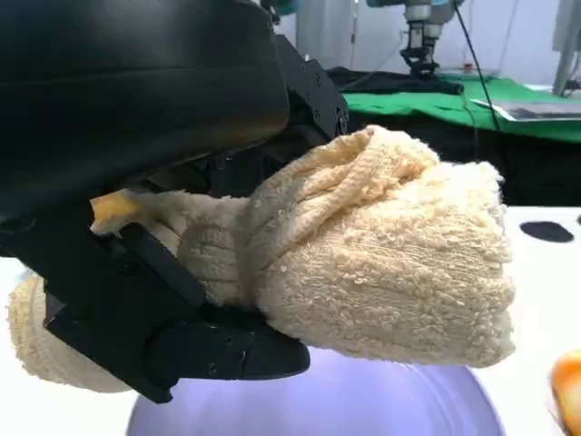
Relative to the camera, the point at (505, 29) sits at a depth of 150.4cm.
The range from the camera to the plate near (363, 400) is 22.1cm.
The distance between the lens and the point at (362, 104) is 73.7cm.
The depth of the point at (538, 269) is 36.1cm.
